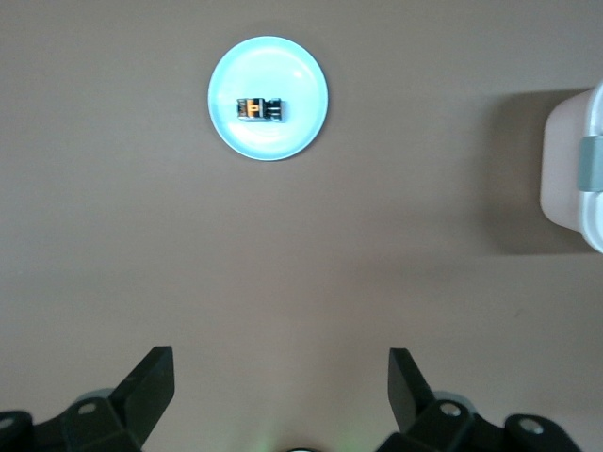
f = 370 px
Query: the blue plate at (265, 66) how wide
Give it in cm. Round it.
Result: 19cm.
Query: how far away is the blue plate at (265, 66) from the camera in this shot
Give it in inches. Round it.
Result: 22in.
